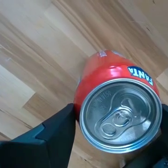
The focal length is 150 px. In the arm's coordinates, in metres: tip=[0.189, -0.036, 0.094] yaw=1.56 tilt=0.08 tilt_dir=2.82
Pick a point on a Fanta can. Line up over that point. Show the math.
Fanta can: pixel (115, 112)
Where the gripper would land: (121, 110)
Offset right in the picture ≈ -0.006 m
Offset up in the picture ≈ 0.005 m
Picture right, in the arm's axes = (cos(yaw), sin(yaw)) = (cos(1.56), sin(1.56)) = (0.011, 1.000)
Picture up, in the arm's axes = (-sin(yaw), cos(yaw)) = (-1.000, 0.011)
Move = offset right × picture right + offset up × picture up = -0.006 × (0.011, 1.000) + 0.005 × (-1.000, 0.011) = (-0.005, -0.006) m
New position = tip + move = (0.189, -0.036) + (-0.005, -0.006) = (0.184, -0.042) m
Distance to move = √((-0.005)² + (-0.006)²) = 0.008 m
Lined up already (within 0.02 m)? 0.008 < 0.02, so yes
